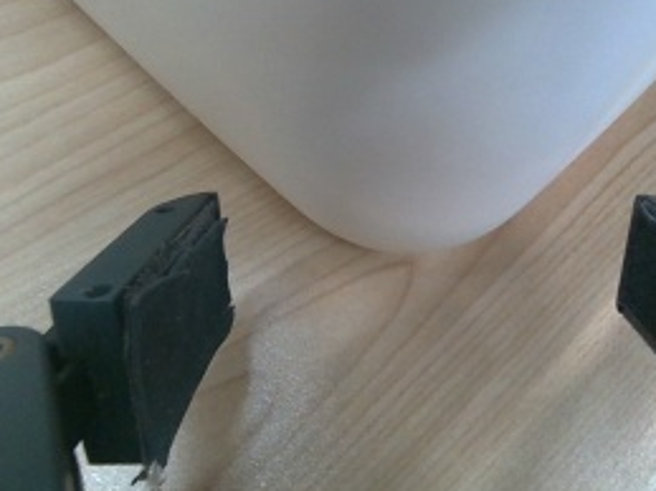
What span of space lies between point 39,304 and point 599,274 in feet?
0.417

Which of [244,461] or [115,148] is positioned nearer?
[244,461]

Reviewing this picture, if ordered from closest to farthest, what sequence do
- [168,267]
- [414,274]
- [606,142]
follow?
[168,267]
[414,274]
[606,142]

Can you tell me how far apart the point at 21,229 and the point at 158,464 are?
73mm

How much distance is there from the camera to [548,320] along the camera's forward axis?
0.125 meters

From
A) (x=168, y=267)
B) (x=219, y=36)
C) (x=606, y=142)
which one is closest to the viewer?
(x=168, y=267)

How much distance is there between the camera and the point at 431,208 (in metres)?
0.115

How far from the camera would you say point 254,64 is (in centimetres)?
10.3

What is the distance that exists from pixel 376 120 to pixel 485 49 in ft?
0.074

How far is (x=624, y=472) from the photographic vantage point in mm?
110

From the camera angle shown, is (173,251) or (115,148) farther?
(115,148)

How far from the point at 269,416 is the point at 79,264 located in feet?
0.173

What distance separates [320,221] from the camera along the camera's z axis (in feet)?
0.412

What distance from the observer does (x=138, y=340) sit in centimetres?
7.2

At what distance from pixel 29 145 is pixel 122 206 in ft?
0.092

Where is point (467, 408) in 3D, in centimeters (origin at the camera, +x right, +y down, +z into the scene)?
(3.0, 3.5, 11.5)

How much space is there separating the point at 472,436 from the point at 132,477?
0.066 meters

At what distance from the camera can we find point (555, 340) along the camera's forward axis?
12.3 cm

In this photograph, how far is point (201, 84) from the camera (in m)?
0.124

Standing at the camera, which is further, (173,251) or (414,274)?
(414,274)

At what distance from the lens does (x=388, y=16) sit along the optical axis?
0.083 metres

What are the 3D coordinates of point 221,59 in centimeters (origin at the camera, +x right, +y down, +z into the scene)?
(-2.1, -3.7, 11.0)

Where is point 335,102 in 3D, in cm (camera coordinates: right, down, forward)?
(0.2, -2.6, 9.9)
